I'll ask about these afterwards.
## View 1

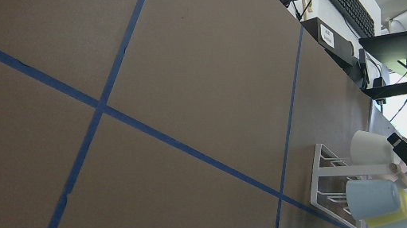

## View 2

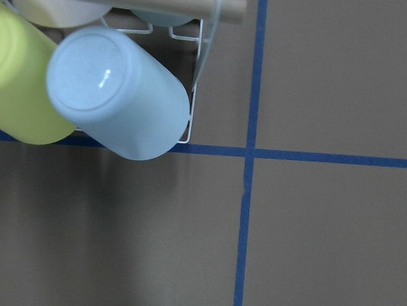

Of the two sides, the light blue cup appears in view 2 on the left.
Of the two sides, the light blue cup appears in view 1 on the right.
